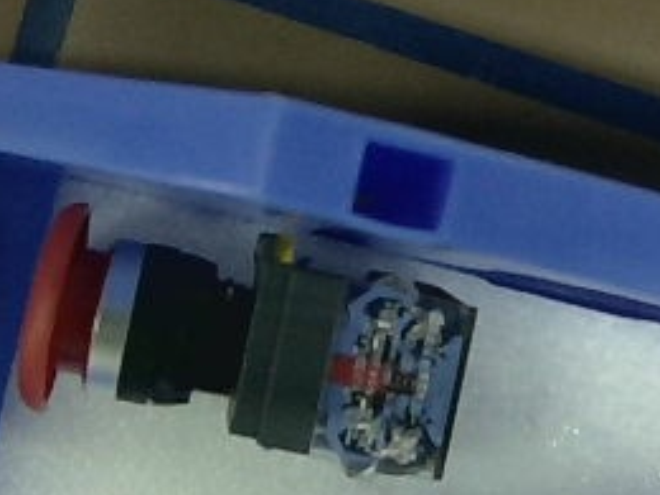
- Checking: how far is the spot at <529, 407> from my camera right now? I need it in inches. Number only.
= 9.4
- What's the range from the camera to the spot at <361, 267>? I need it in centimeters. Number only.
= 23.1
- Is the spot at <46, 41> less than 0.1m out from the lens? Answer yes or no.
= No
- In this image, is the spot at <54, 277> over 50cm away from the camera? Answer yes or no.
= No
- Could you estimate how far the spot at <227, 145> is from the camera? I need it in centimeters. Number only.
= 13.5
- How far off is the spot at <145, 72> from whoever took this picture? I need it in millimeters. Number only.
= 267
